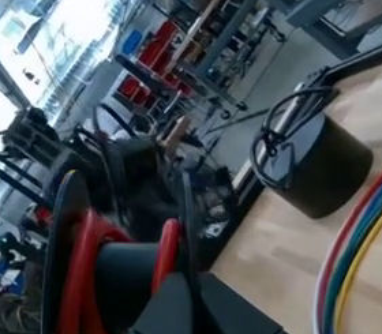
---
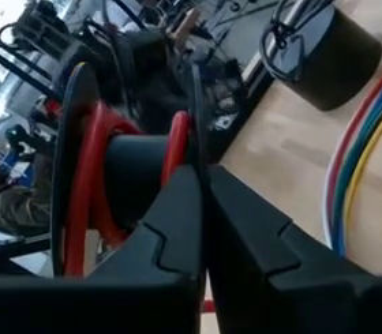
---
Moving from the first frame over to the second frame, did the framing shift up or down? Down.
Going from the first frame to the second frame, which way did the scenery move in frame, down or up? Up.
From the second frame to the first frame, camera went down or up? Up.
